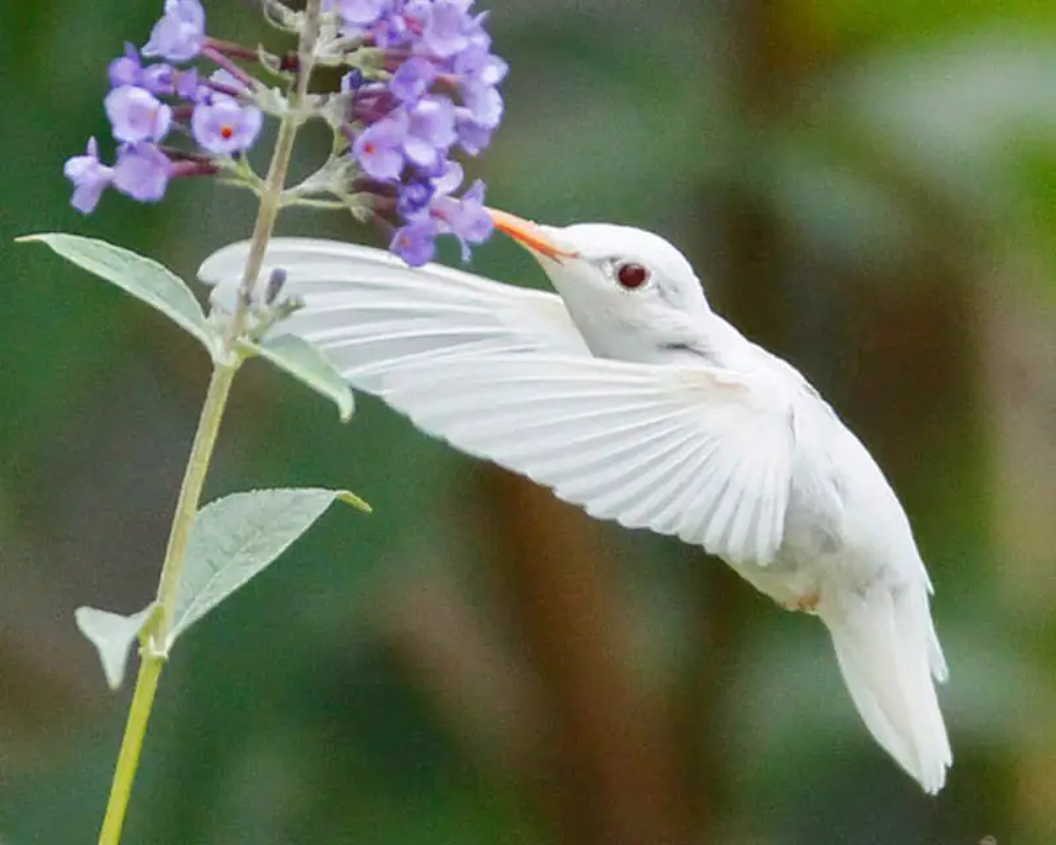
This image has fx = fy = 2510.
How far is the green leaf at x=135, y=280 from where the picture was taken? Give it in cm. 23.1 centimeters.
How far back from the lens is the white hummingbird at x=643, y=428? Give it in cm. 26.3 centimeters.
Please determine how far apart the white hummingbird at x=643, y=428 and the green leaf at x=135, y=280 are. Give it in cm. 6.0 centimeters.
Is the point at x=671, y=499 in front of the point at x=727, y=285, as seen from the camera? Yep.
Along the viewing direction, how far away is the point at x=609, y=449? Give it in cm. 25.8 centimeters.
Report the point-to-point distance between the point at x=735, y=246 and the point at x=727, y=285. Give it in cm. 0.7 centimeters.
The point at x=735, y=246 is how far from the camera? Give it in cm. 38.3 centimeters.
